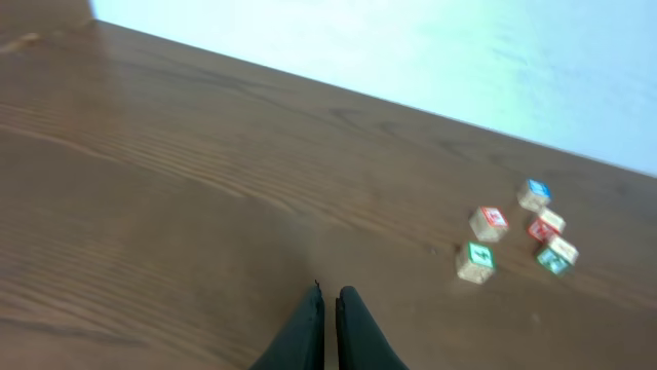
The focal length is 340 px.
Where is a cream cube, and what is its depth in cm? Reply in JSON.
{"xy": [489, 224], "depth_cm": 41.4}
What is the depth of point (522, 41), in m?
0.545
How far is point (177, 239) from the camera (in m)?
0.345
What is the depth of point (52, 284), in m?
0.288
